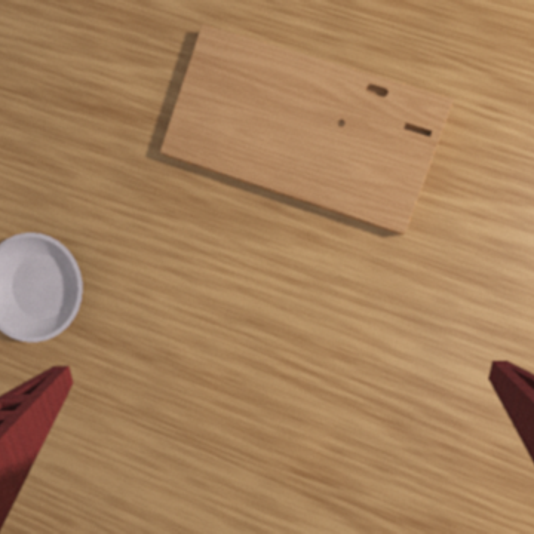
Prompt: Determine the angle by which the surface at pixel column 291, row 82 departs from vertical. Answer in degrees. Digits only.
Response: 90

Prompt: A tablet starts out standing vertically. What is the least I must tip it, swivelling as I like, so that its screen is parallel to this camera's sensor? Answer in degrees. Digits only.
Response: 83

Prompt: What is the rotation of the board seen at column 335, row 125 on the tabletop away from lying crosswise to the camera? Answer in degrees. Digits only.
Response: 19

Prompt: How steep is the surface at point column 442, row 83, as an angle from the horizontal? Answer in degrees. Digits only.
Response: 0

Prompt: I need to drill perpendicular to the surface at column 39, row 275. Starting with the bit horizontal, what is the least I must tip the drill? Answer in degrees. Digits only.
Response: 90

